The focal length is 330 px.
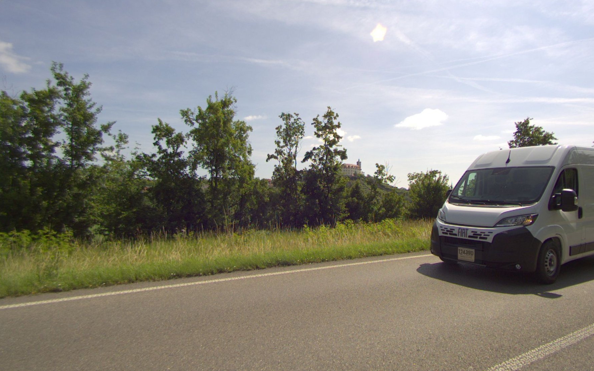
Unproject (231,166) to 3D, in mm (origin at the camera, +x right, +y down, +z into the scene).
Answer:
(-4229, -1189, 21247)

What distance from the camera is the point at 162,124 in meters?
21.5

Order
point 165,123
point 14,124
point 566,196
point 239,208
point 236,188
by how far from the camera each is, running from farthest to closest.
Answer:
point 239,208
point 165,123
point 236,188
point 14,124
point 566,196

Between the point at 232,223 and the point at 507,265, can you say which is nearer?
the point at 507,265

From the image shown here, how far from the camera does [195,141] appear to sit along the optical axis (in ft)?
72.6

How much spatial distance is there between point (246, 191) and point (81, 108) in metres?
10.6

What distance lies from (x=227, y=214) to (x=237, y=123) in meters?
6.12

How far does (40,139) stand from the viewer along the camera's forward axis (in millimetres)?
16242

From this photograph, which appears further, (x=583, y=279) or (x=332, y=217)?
(x=332, y=217)

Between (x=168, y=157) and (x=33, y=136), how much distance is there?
6.92 meters

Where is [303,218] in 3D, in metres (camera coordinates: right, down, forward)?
(0.55, 2.72, 27.89)

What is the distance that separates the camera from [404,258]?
7385 millimetres

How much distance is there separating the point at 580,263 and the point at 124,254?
1335 cm

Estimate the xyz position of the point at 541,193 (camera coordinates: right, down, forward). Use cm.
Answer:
(508, 17, 686)

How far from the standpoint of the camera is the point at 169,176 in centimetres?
1918

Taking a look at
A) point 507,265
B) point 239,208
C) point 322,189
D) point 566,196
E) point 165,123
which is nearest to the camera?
point 566,196

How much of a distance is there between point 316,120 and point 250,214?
31.3 ft

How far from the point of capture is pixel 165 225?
18.5m

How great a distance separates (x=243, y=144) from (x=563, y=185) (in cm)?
1890

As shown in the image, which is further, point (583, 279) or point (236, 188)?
point (236, 188)

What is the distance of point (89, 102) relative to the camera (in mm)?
17294

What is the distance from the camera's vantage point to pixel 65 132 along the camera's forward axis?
1715 cm

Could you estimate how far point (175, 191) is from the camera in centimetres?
1940
